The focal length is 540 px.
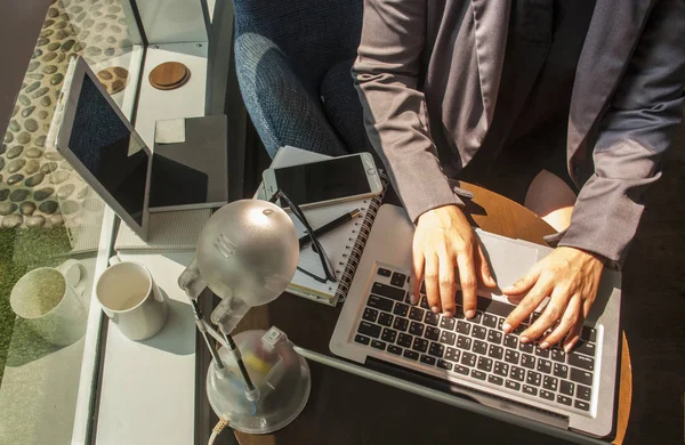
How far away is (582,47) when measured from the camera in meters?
1.03

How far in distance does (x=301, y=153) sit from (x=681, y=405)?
1.31 metres

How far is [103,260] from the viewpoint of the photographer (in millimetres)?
1093

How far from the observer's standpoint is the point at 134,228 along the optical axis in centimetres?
101

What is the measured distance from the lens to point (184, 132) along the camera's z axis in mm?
1188

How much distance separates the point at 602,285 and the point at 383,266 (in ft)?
1.23

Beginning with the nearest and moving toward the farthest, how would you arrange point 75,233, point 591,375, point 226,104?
point 591,375, point 75,233, point 226,104

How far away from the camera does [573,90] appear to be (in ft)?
3.50

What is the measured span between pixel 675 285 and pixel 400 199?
1210 millimetres

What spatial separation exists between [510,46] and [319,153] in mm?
430

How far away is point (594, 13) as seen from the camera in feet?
3.17

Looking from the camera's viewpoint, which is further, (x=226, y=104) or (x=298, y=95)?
(x=226, y=104)

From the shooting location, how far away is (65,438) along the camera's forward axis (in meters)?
0.92

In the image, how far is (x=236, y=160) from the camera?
5.71 feet

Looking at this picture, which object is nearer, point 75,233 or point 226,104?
point 75,233

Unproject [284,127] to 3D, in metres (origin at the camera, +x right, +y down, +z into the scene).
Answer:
(-0.12, -0.19, 1.10)

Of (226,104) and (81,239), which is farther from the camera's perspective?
(226,104)

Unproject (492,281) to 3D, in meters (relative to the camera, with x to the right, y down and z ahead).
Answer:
(0.25, 0.10, 0.90)

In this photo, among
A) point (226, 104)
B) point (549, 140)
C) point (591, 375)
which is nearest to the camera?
point (591, 375)

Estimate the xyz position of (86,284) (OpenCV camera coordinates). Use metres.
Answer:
(-0.50, 0.12, 1.05)

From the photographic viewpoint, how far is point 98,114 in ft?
2.91

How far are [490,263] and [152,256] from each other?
65cm

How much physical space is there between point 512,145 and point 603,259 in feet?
1.44
